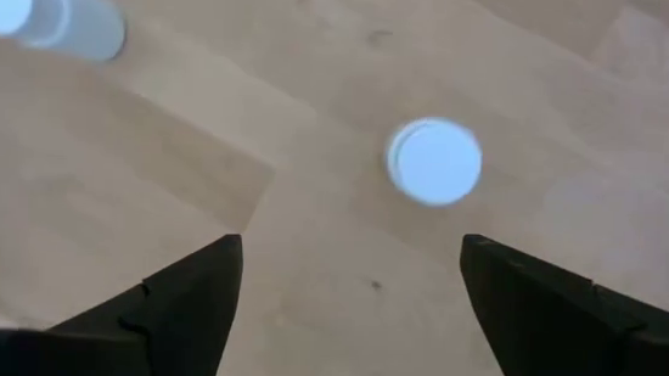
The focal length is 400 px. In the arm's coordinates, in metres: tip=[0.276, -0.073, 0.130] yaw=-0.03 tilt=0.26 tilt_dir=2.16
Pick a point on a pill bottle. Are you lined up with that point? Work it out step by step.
Pill bottle: at (434, 162)
Where the gripper would land: (363, 178)
Offset right in the image ≈ 0.034 m
Offset up in the image ≈ 0.017 m
Image right, in the arm's axes = (cos(yaw), sin(yaw)) = (cos(-0.03), sin(-0.03)) = (1.000, -0.030)
Image up, in the arm's axes = (-sin(yaw), cos(yaw)) = (0.030, 1.000)
Move = offset right × image right + offset up × image up = 0.034 × (1.000, -0.030) + 0.017 × (0.030, 1.000) = (0.035, 0.016) m
Target = tip + move = (0.276, -0.073) + (0.035, 0.016) = (0.311, -0.057) m
Distance to move = √(0.035² + 0.016²) = 0.038 m
Lined up (within 0.02 m)? 0.038 ≥ 0.02, so no
